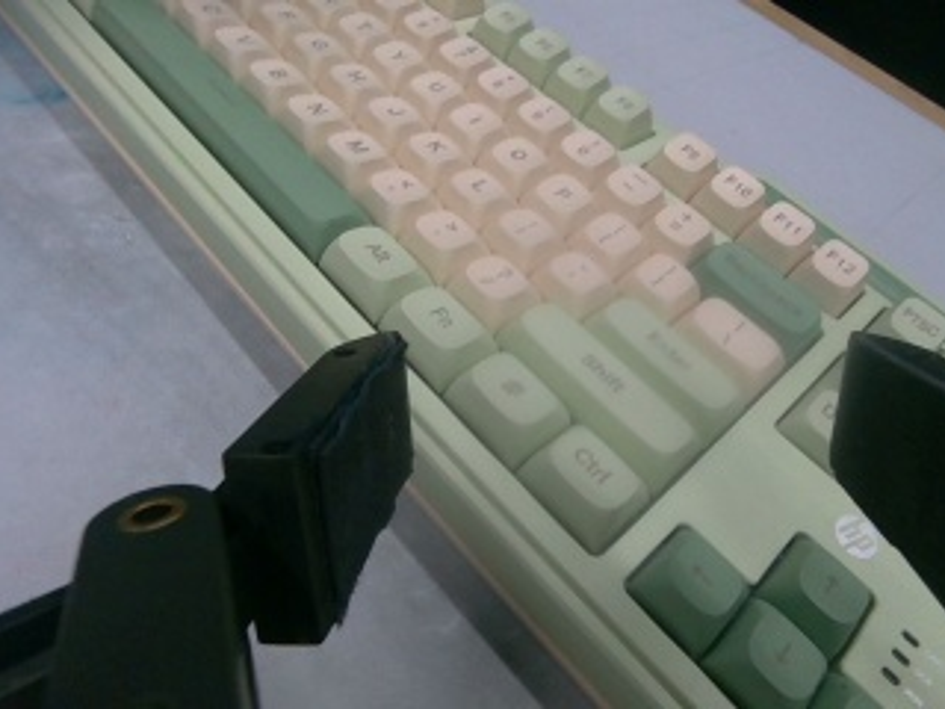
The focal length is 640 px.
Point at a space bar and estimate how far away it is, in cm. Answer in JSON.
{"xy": [308, 205], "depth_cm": 15.4}
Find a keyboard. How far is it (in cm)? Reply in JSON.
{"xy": [414, 169], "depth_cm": 17.6}
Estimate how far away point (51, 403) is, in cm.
13.6
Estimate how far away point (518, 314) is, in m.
0.152
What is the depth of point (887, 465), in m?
0.087
